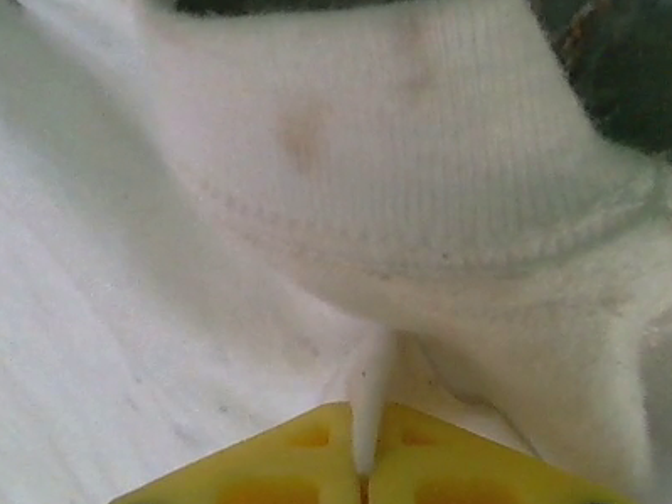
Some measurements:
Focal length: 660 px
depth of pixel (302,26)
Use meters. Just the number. 0.063
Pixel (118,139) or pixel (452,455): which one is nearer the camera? pixel (452,455)
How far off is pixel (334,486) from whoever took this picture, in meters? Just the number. 0.071
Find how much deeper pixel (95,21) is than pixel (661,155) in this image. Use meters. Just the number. 0.028
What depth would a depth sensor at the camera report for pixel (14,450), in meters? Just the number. 0.263
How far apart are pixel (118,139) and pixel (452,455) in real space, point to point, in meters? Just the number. 0.069
